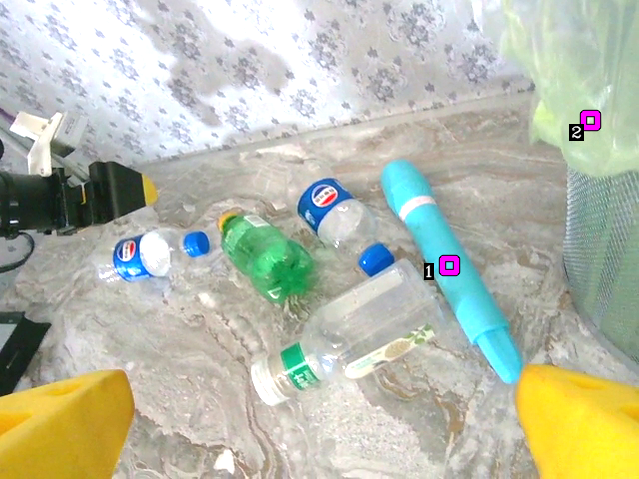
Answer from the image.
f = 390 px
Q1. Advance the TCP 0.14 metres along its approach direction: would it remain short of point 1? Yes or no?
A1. Yes.

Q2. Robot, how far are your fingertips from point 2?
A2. Approximately 0.10 metres.

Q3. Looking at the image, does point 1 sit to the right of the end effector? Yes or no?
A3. Yes.

